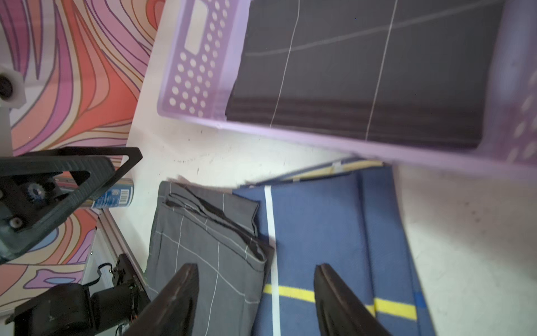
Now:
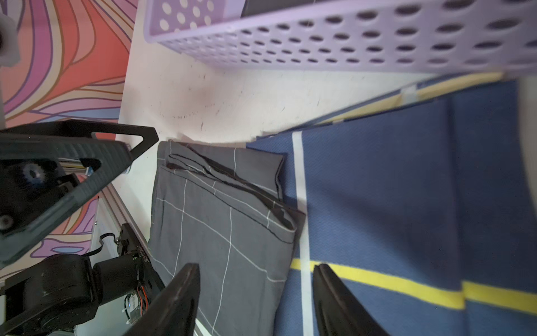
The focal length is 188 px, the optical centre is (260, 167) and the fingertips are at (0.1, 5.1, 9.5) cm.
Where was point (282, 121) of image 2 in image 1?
[259, 174]
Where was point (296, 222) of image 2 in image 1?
[266, 255]
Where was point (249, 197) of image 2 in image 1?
[232, 234]
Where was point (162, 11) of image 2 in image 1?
[172, 92]
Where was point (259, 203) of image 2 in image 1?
[240, 239]
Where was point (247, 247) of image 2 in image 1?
[230, 275]
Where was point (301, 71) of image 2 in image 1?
[272, 139]
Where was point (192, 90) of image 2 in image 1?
[191, 140]
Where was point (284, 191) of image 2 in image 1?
[259, 230]
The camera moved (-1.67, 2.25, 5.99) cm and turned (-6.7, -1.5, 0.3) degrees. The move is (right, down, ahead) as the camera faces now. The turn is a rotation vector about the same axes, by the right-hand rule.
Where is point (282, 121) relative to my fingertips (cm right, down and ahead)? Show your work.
Match in image 1: (259, 174)
Lens distortion: small, but non-square pixels can throw off triangulation
Depth ≈ 18.7 cm
Right of the camera ≈ 2.2 cm
Down from the camera ≈ -4.3 cm
Offset = (right, down, depth) - fingertips = (2.2, -4.3, 18.7) - (0.1, 5.1, 9.5) = (2.1, -9.4, 9.2) cm
If I closed now, would that point be between the fingertips? no
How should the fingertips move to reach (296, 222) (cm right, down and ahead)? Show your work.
Match in image 1: (266, 255)
Lens distortion: small
Without the rotation = (266, 255) rotated by (6.7, 1.5, -0.3) degrees = (271, 230)
Disparity in x = 271 - 296 = -25 px
Pixels from centre = 271 - 260 = 11 px
Depth = (focal length · move right - pixels from centre · move ahead) / disparity = (188 · (-1.67) - 11 · 5.99) / (-25) = (-313.96 - 65.89) / (-25) = -379.85 / (-25) = 15.2 cm
Right of the camera ≈ 2.9 cm
Down from the camera ≈ 4.1 cm
Offset = (right, down, depth) - fingertips = (2.9, 4.1, 15.2) - (0.1, 5.1, 9.5) = (2.8, -1.0, 5.7) cm
If I closed now, would that point be between the fingertips? no
